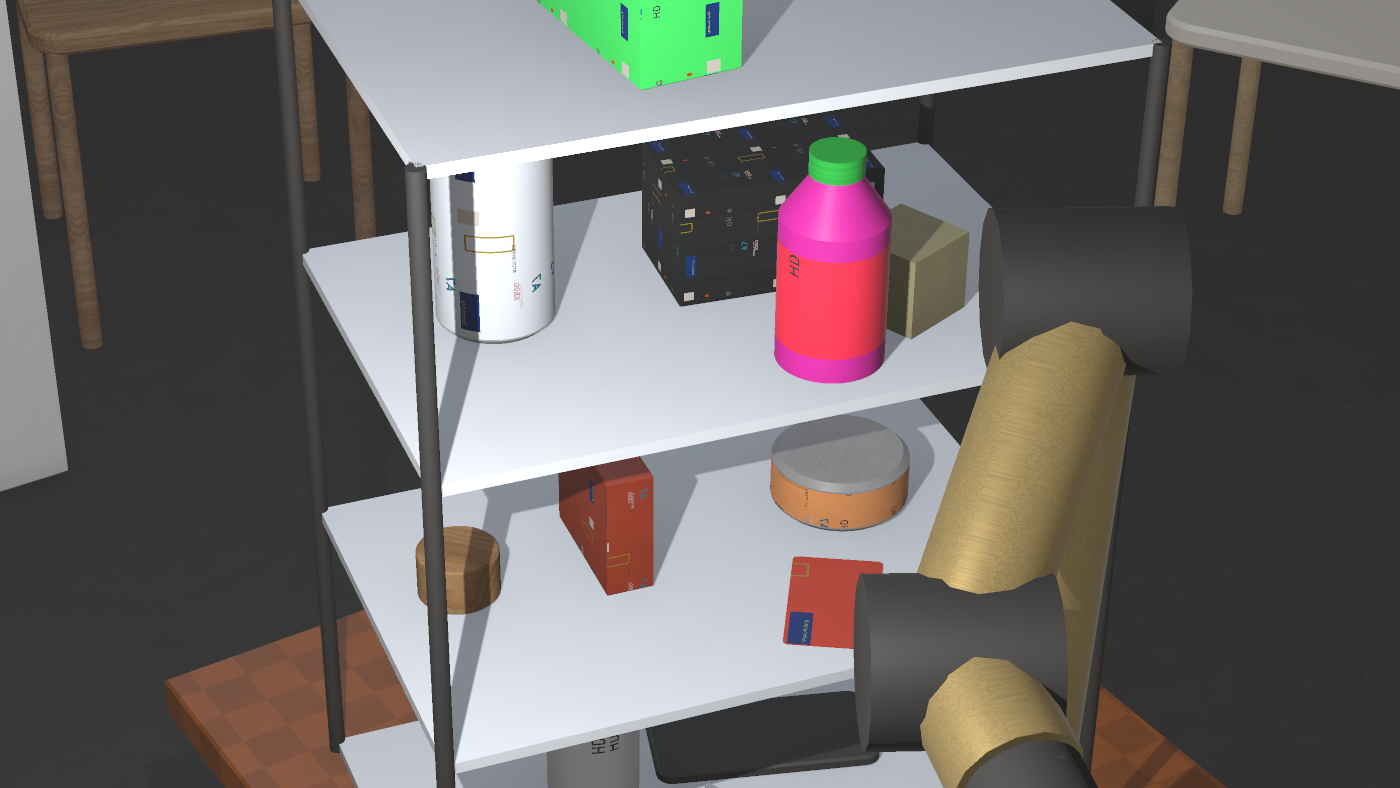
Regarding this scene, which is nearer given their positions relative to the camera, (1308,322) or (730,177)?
(730,177)

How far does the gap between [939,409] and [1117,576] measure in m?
0.409

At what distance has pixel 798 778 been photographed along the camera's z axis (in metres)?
1.764

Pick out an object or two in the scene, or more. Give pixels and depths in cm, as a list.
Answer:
- can (494, 251): 147.7 cm

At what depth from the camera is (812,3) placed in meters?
1.460

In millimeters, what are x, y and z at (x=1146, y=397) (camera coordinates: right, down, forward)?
(585, 5, 3627)

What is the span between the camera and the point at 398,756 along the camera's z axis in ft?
5.834

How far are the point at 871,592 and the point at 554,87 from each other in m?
0.329

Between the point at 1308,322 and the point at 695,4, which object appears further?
the point at 1308,322

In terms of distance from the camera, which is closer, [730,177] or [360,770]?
[730,177]

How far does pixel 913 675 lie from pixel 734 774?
0.597m

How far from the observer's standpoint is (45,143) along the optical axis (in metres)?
3.939

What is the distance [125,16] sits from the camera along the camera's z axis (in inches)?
137.87

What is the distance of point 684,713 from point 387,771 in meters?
0.305

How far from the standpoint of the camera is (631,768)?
5.607ft

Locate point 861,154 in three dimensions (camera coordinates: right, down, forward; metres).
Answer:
(0.084, -0.124, 1.437)

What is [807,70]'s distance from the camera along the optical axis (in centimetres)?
139.1

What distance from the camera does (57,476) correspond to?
135.55 inches
